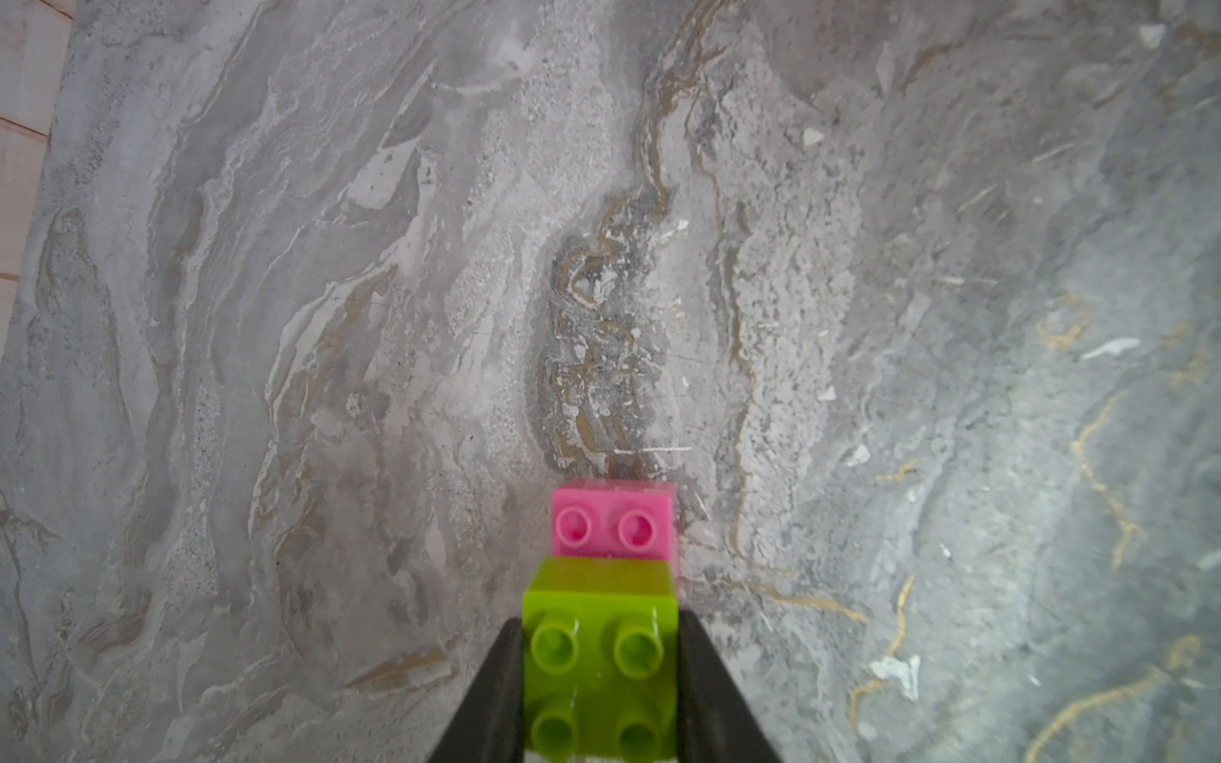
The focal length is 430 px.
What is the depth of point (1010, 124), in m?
0.122
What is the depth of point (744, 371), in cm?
13.7
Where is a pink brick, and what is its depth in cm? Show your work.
Pixel: (612, 517)
Edge pixels: (552, 523), (674, 529)
Size in the image = sqrt((674 - 552)^2 + (529 - 523)^2) = 122 px
Physical size: about 2.9 cm
Depth = focal length * physical size / size in the image = 430 * 2.9 / 122 = 10.2 cm
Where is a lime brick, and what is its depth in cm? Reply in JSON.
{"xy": [600, 608], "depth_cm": 8.3}
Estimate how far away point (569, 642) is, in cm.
8.2
